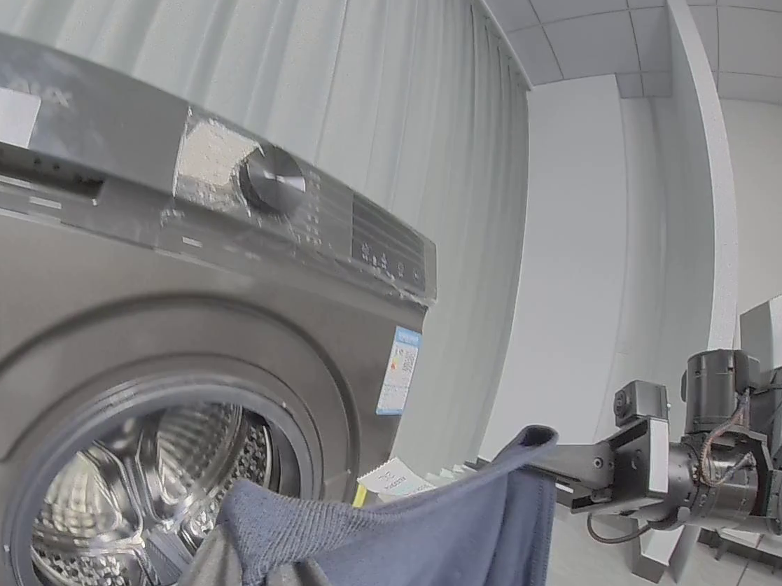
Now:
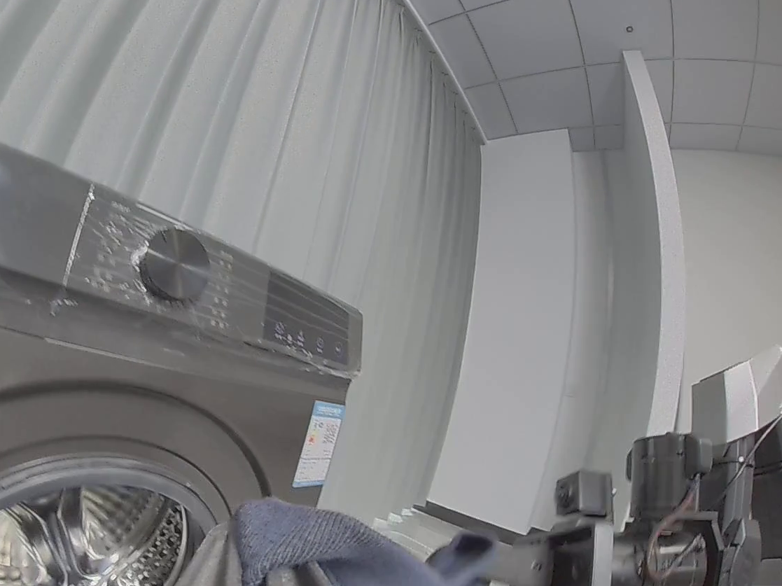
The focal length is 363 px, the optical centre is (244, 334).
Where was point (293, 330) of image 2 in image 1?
[377, 252]
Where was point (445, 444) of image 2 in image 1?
[497, 399]
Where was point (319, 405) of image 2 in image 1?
[399, 331]
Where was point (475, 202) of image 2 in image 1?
[524, 149]
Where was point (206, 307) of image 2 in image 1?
[301, 224]
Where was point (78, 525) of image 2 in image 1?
[153, 469]
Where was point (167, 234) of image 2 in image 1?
[263, 150]
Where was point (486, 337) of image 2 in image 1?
[538, 289]
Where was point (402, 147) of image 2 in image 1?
[448, 92]
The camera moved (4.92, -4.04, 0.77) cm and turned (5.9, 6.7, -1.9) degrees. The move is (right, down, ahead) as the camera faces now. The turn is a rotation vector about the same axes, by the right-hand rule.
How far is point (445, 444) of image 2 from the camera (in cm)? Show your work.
Match in image 1: (497, 399)
Lens distortion: too large to triangulate
Depth ≈ 224.6 cm
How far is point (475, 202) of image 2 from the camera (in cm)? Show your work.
Match in image 1: (524, 149)
Lens distortion: too large to triangulate
Depth ≈ 231.5 cm
